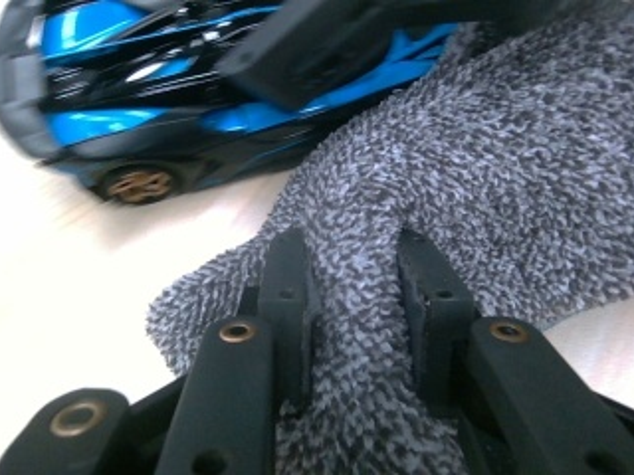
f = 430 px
**Can you tell how far the toy car @ (185,97) is from the camera in mm? Roughly is fine. Spell it out.**
one hundred twenty-two millimetres

**If I'm looking through this camera, how far away is point (601,151) in mm? Roughly is fine. Spell it out.**
eighty-five millimetres

**I'm checking: point (488,299) further than 45 millimetres from the camera? True or false?**
true

**Given point (329,252) and point (88,121), return the one farther from the camera.**
point (88,121)

**I want the one farther from the camera, point (559,289) or point (565,333).**
point (565,333)

**camera to point (492,452) distance pls
Use mm. Roughly is fine. Spell it out.**
sixty-one millimetres

**Next, the distance between point (559,289) and the toy car @ (185,97). Use mm. Roughly is fine. Spell it out.**
one hundred six millimetres

**dist point (492,452) to point (601,151) in mm? Roughly is fine. Spell it out.**
sixty-two millimetres

